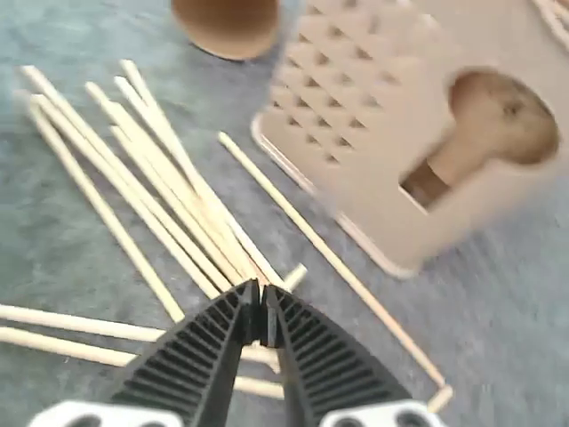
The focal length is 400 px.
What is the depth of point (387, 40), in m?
0.174
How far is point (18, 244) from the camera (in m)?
0.188
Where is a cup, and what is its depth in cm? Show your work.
Location: (227, 21)
Edges: (184, 30), (277, 30)
Size in the image = 277 - 184 = 93 px
True size ≈ 6.8 cm
Distance = focal length * true size / size in the image = 400 * 6.8 / 93 = 29.2 cm
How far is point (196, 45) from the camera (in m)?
0.284
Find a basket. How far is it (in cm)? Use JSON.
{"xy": [400, 133], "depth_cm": 19.6}
